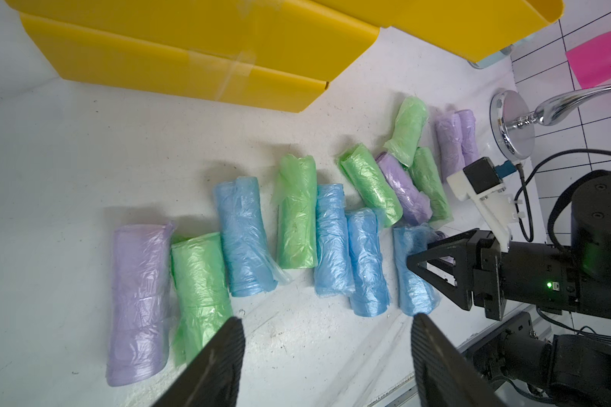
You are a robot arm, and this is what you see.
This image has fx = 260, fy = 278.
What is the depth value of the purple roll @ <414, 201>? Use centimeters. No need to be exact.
34cm
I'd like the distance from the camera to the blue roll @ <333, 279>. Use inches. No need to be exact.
11in
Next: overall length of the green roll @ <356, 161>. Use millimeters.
104mm
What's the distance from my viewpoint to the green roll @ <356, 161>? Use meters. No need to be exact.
0.31m
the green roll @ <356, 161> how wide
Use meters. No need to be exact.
0.04m
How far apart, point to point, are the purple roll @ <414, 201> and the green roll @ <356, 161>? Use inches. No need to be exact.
4in
